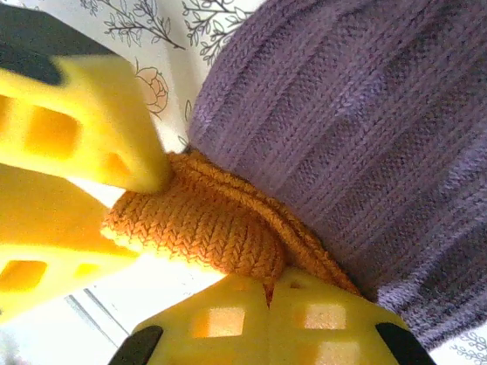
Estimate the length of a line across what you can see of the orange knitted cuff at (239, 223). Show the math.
Physical size ≈ 2.4 cm
Edges: (226, 272), (251, 185)
Size in the image = √((251 − 226)² + (272 − 185)²) = 91 px
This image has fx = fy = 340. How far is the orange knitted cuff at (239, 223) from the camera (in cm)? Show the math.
Distance = focal length × physical size / size in the image = 340 × 2.4 / 91 = 9.0 cm
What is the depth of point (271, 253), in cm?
8.3
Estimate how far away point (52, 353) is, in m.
0.346
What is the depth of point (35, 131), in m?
0.073
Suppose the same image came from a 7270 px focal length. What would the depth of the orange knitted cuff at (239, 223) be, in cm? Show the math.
Distance = focal length × physical size / size in the image = 7270 × 2.4 / 91 = 191.7 cm
